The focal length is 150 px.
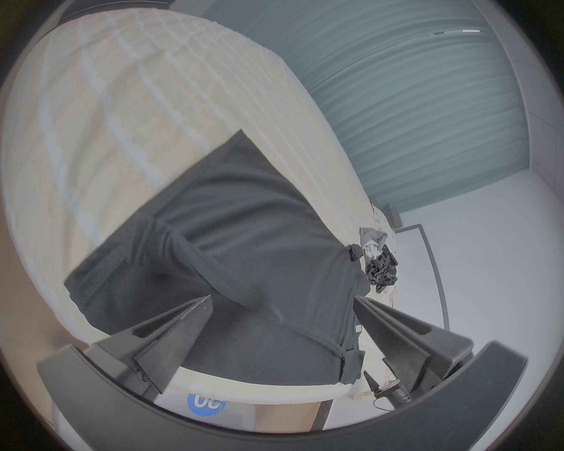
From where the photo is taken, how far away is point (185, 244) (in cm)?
12.5

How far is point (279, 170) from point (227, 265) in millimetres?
215

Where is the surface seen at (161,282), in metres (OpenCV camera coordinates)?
(-0.097, 0.046, 0.100)

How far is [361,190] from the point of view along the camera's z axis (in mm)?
1150

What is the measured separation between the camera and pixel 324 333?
0.255 meters

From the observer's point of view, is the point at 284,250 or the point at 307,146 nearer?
the point at 284,250

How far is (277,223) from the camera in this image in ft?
0.753

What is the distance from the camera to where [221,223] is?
16.0 centimetres

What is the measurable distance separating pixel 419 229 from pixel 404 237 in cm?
23.2

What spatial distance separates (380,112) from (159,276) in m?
1.788

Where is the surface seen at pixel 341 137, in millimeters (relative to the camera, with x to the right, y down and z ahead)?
(620, -898, 1361)

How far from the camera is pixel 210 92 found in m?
0.201

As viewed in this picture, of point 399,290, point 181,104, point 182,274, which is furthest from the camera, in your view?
point 399,290

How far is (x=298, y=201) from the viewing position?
291 mm

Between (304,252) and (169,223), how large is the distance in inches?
8.21

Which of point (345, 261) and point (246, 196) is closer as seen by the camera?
point (246, 196)

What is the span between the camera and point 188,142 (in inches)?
6.18

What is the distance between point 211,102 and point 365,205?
114.6 centimetres

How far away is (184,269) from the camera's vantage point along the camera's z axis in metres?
0.118

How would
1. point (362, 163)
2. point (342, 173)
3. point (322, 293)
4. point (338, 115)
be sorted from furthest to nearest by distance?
point (362, 163), point (338, 115), point (342, 173), point (322, 293)

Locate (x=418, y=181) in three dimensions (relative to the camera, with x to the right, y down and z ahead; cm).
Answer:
(154.8, -50.3, 131.0)

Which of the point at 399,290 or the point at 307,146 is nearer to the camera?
the point at 307,146

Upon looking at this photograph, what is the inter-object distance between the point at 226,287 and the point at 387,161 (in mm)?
1839
